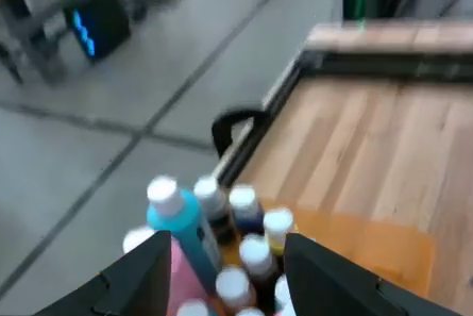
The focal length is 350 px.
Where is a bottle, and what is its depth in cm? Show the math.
Location: (222, 287)
Opposite edges: (217, 294), (250, 283)
Span in the image = √((250 - 217)² + (294 - 283)²) = 35 px
True span ≈ 2.9 cm
Depth = focal length · true span / span in the image = 350 · 2.9 / 35 = 29.0 cm
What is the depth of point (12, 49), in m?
3.299
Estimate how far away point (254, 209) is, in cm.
34.6
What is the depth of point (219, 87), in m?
2.226
